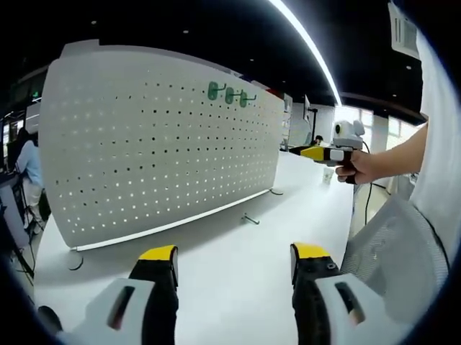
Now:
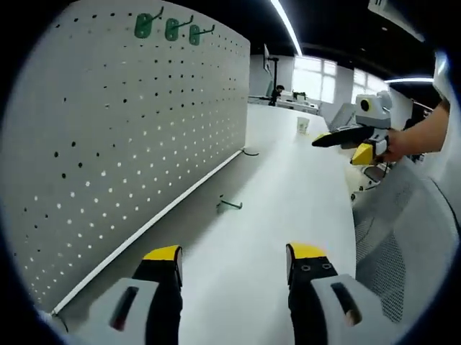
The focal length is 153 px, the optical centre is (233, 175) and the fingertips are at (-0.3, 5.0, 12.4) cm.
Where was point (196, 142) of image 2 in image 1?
[229, 176]
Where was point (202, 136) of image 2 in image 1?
[235, 172]
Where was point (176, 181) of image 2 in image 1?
[202, 201]
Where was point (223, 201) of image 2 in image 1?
[246, 216]
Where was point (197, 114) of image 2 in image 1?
[235, 156]
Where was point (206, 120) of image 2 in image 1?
[240, 161]
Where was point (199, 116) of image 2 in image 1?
[235, 157]
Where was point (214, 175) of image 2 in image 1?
[242, 202]
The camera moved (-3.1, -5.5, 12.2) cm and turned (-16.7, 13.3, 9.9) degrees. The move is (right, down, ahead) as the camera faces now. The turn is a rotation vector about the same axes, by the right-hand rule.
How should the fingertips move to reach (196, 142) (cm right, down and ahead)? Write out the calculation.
Match in image 1: (229, 176)
Lens distortion: too large to triangulate
Depth by eye ≈ 29.1 cm
Right of the camera ≈ -7.3 cm
Down from the camera ≈ -6.6 cm
Offset = (right, down, depth) − fingertips = (-7.3, -6.6, 29.1) − (-0.3, 5.0, 12.4) = (-7.0, -11.6, 16.7) cm
Would closing now pinch that exact spot? no
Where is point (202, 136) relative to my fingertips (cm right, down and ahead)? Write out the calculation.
Match in image 1: (235, 172)
Lens distortion: too large to triangulate
Depth by eye ≈ 30.2 cm
Right of the camera ≈ -6.2 cm
Down from the camera ≈ -8.1 cm
Offset = (right, down, depth) − fingertips = (-6.2, -8.1, 30.2) − (-0.3, 5.0, 12.4) = (-5.9, -13.1, 17.8) cm
Would closing now pinch that exact spot? no
